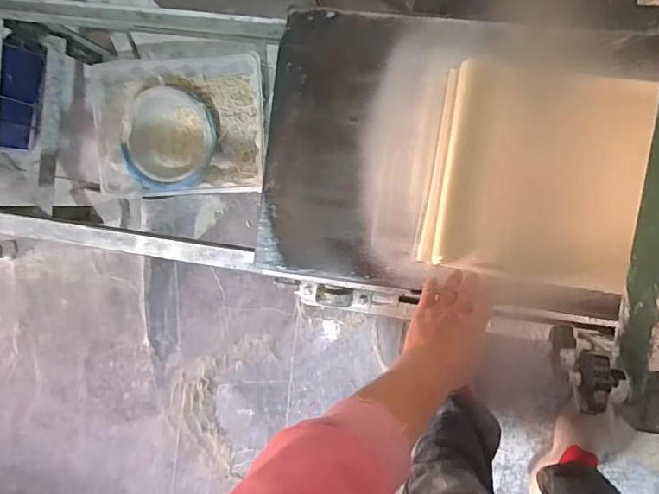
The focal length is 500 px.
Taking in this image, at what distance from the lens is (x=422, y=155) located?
0.669 metres

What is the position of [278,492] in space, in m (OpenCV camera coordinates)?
(-0.028, 0.138, 0.282)

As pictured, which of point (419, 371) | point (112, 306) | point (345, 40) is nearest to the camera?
point (419, 371)

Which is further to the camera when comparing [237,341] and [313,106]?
[237,341]

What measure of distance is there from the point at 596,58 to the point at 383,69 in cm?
27.4

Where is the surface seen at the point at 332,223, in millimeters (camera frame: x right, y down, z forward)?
(4, -33, 701)

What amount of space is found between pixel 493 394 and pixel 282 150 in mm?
772

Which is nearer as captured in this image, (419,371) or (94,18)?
(419,371)

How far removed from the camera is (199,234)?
1.212 meters

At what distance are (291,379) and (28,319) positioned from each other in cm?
71.4

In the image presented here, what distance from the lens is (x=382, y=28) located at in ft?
2.170

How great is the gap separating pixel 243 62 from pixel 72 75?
17.63 inches

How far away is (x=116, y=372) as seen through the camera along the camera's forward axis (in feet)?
4.166

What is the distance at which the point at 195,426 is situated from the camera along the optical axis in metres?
1.261

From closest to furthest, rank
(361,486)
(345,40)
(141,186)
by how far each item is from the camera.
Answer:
(361,486) < (345,40) < (141,186)

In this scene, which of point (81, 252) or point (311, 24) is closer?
point (311, 24)

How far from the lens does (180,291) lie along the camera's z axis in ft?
4.049

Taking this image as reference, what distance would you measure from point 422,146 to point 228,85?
0.634 metres

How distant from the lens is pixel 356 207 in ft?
2.288

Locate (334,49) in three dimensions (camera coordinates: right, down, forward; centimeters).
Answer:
(0.7, -26.9, 68.2)

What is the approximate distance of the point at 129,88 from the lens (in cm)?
121.6

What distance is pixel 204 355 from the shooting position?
4.076 ft

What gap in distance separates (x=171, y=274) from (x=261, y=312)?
0.236m
